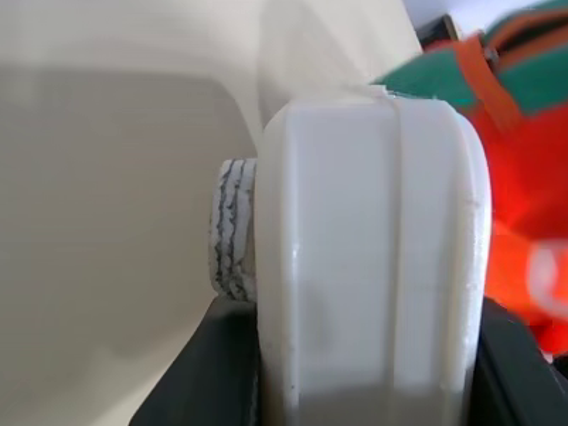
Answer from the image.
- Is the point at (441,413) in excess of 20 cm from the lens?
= no
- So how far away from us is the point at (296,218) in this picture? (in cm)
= 6.3
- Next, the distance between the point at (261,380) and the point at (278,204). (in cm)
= 2.1
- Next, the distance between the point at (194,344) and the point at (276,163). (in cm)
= 2.4
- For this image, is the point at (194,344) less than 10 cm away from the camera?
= yes
